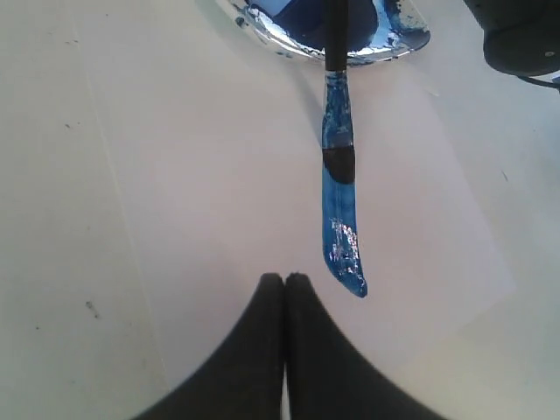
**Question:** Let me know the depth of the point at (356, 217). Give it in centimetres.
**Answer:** 25.9

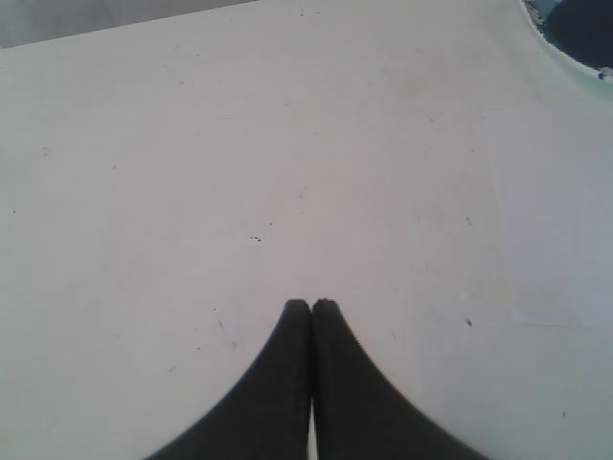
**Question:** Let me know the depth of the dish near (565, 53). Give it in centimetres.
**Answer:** 40.4

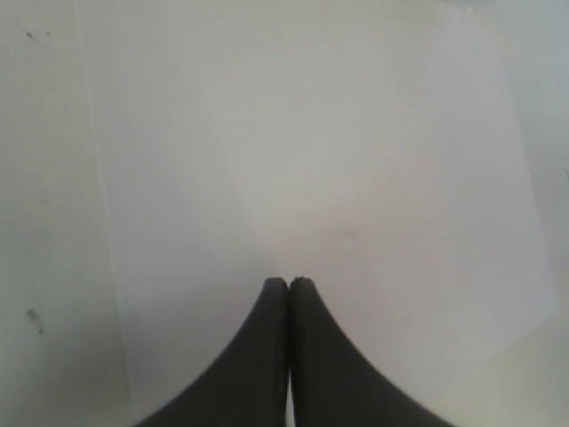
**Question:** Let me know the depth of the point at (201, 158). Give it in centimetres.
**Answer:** 14.4

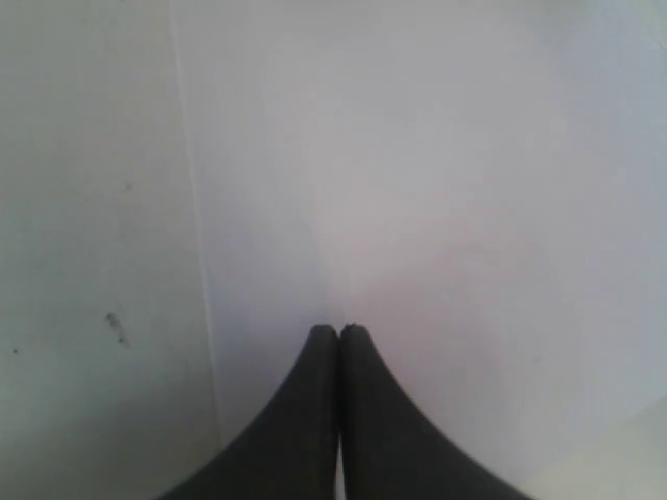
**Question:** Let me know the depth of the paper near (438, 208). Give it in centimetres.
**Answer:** 16.8

